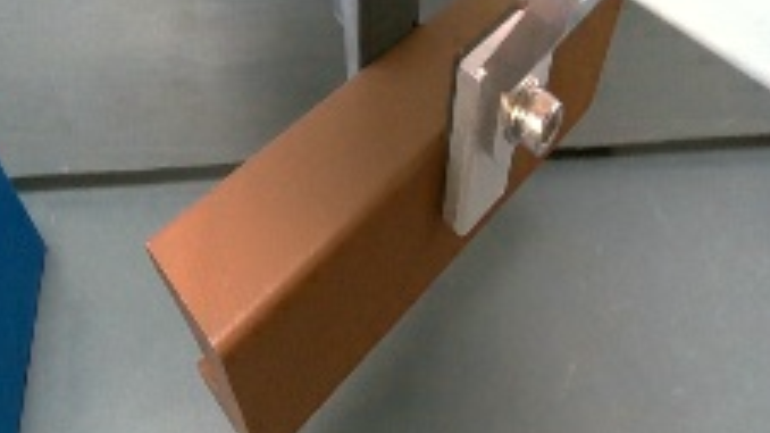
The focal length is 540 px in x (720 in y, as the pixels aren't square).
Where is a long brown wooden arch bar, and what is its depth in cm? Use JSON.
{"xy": [284, 274], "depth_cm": 11.7}
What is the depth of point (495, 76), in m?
0.125
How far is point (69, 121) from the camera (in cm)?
24.0
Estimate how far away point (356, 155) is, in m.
0.137
